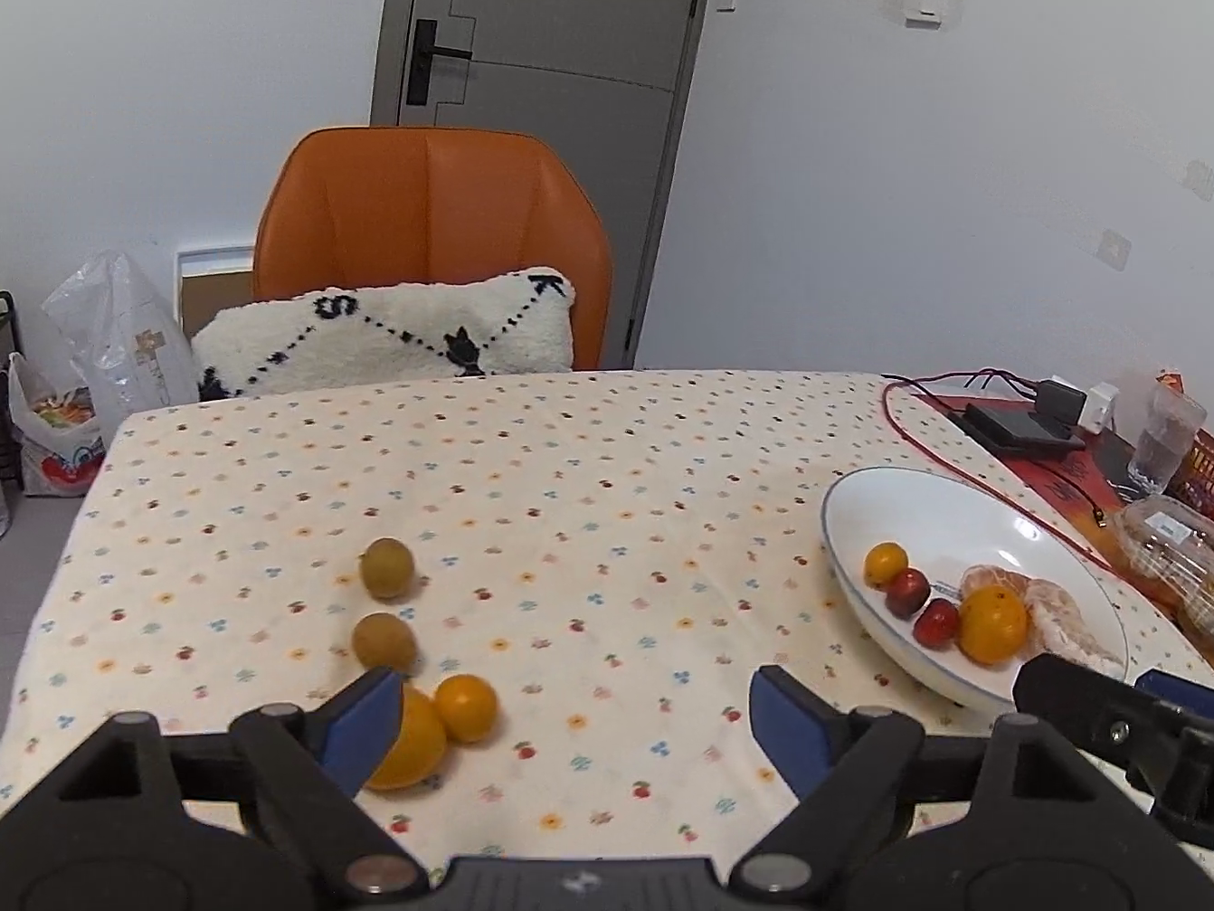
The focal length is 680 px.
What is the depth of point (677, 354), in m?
1.97
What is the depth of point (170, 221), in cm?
137.6
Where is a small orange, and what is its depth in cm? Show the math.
Location: (464, 702)
Edges: (452, 676), (483, 737)
Size in pixels = sqrt((483 - 452)^2 + (737 - 676)^2) = 68 px
True size: about 2.5 cm
Distance from the camera = focal length * true size / size in pixels = 680 * 2.5 / 68 = 25.0 cm
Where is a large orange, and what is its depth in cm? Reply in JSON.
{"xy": [992, 612], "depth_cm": 29.9}
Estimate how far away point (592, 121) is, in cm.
166.9
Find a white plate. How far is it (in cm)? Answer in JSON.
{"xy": [952, 526], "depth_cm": 40.0}
